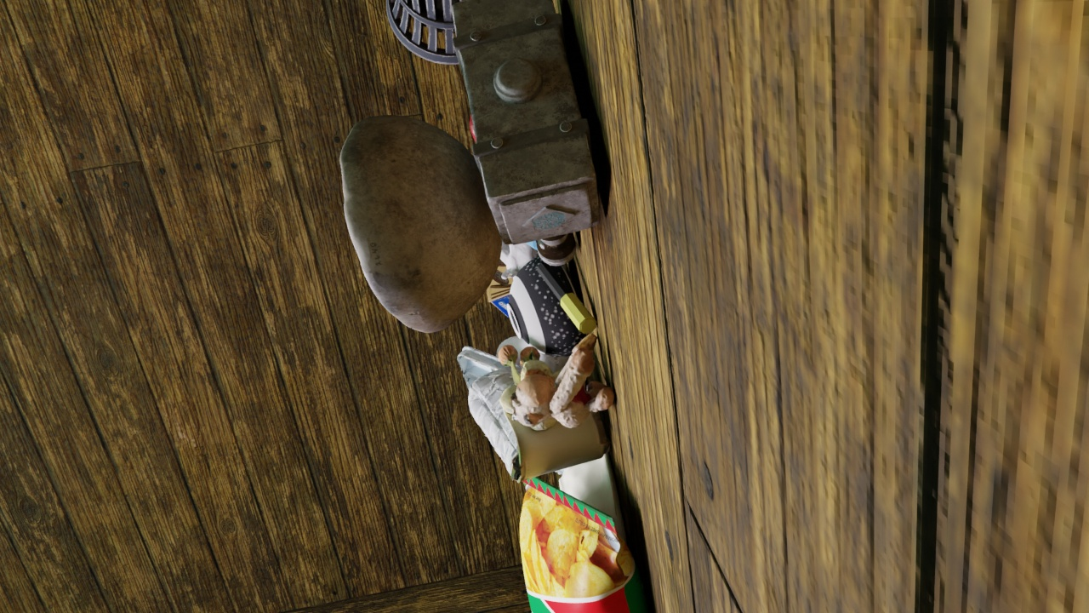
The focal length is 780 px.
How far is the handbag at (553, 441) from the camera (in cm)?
86.7
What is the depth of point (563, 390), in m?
0.71
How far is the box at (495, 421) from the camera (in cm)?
104.5
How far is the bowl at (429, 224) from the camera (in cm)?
61.6
